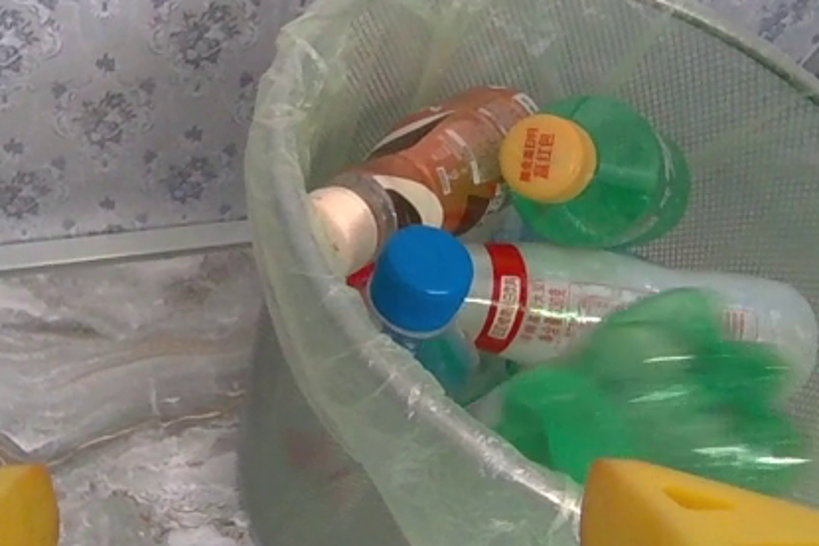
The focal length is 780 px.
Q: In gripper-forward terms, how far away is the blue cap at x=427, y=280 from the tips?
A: approximately 5.4 in
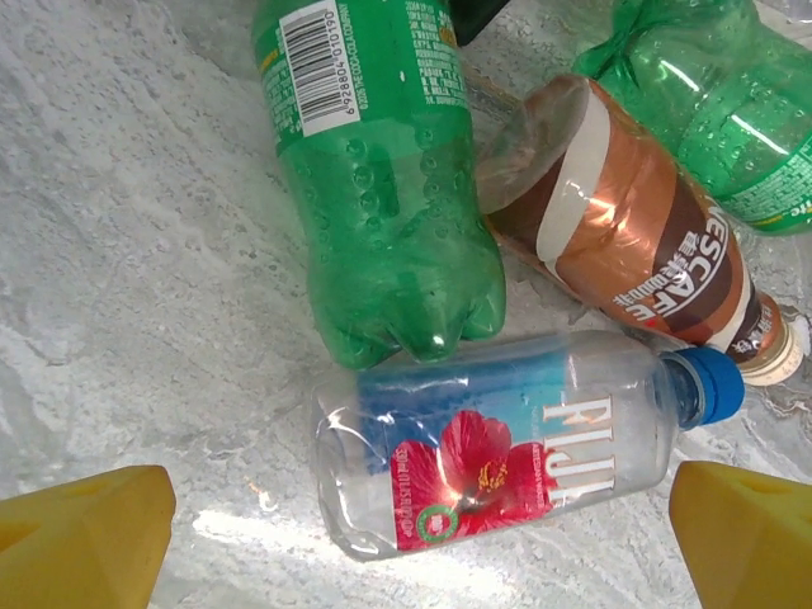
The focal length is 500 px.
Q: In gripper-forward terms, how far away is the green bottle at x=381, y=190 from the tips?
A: approximately 2.6 in
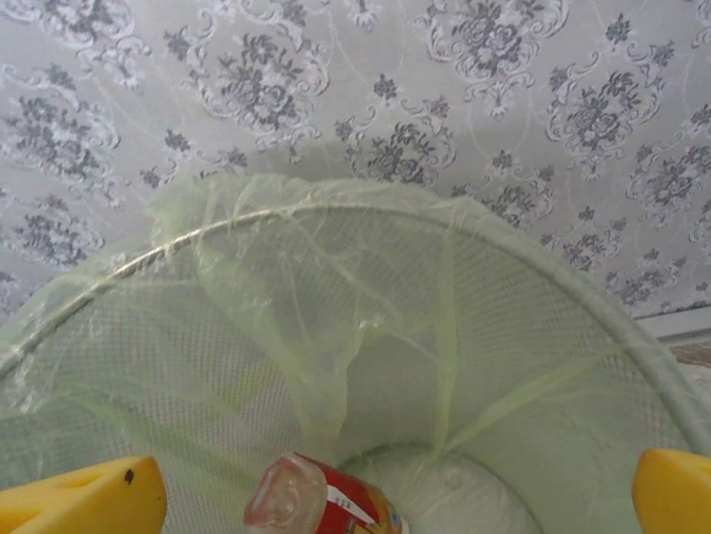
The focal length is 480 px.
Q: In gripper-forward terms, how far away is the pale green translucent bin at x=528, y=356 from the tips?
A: approximately 3.6 in
